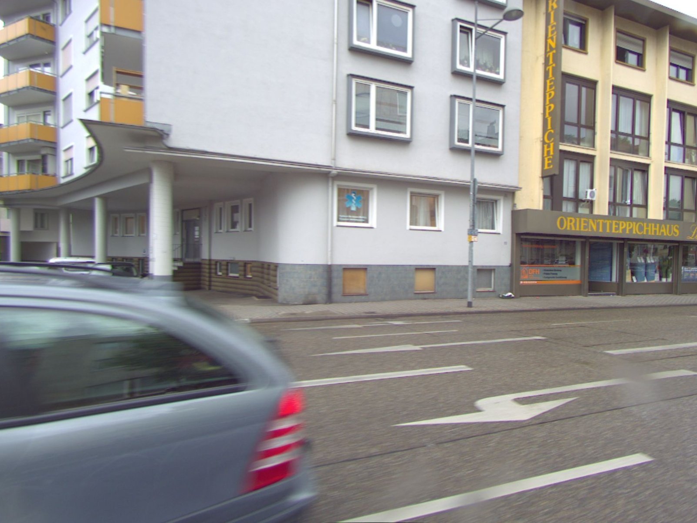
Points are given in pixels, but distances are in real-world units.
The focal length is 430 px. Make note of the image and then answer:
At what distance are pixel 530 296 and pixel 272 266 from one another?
33.7 ft

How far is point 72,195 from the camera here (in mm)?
24000

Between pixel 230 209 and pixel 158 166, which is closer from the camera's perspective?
pixel 158 166

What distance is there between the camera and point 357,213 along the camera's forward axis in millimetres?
15221

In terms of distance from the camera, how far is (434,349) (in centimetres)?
1601

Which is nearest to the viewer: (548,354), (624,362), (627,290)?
(624,362)

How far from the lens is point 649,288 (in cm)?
2053

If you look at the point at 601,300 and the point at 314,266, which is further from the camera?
the point at 601,300

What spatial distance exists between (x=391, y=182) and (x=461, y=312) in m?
5.11

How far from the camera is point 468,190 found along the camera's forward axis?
14225 mm

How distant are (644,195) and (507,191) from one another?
8830mm

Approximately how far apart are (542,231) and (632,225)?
5.38 metres

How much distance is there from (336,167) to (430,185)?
390cm

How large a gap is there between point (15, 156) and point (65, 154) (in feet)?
20.4

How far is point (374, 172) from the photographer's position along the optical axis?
1447cm

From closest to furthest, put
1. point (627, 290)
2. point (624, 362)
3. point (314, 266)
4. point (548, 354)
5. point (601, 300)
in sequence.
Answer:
point (624, 362)
point (548, 354)
point (314, 266)
point (601, 300)
point (627, 290)

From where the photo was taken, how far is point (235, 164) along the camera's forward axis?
13.5 m

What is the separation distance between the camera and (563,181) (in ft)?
61.2

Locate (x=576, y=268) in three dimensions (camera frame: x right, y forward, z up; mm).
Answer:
(10294, 18689, -310)

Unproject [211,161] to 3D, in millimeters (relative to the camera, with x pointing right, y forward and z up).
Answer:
(-4103, 13217, 2878)

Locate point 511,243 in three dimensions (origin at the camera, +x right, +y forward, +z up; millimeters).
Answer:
(6621, 16971, 685)

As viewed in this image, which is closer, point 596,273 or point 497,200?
point 497,200

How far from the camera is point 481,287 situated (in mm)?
17002
